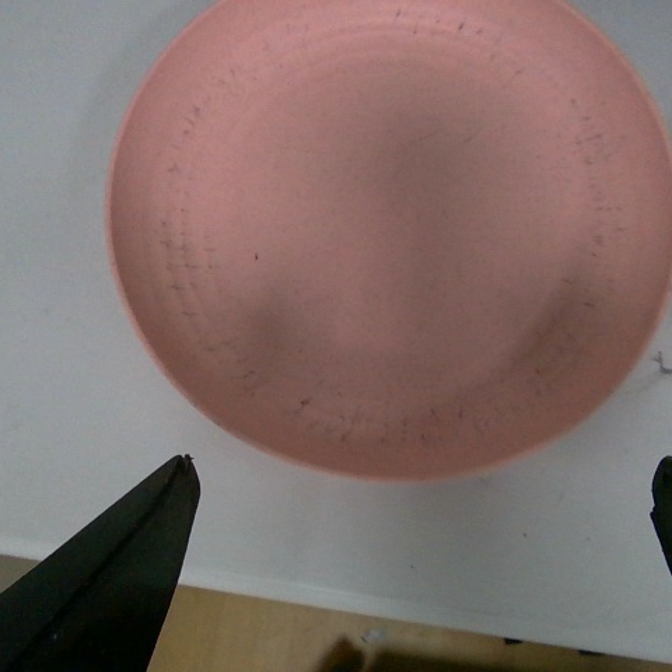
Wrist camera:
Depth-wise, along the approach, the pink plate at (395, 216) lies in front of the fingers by 0.161 meters.
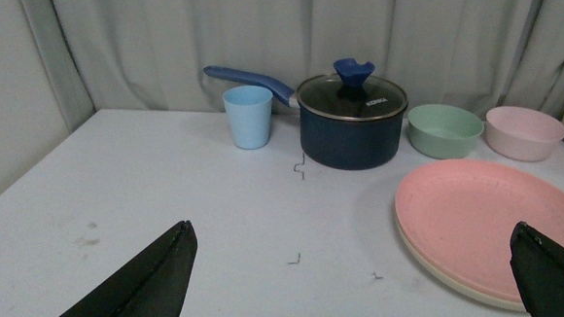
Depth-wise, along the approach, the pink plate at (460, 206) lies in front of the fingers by 0.308 meters.
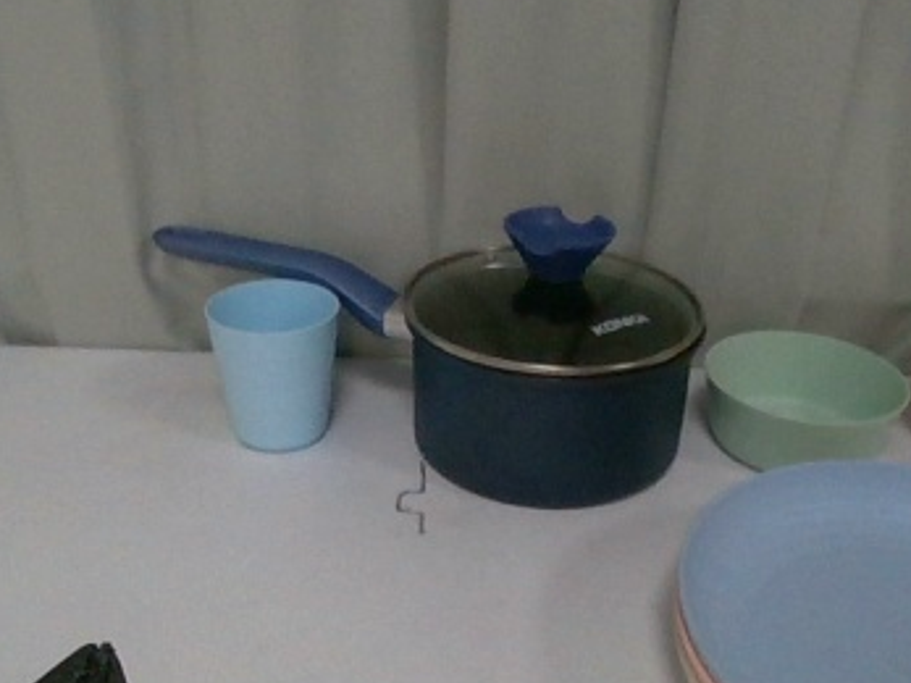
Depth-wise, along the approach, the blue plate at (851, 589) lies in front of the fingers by 0.316 meters.
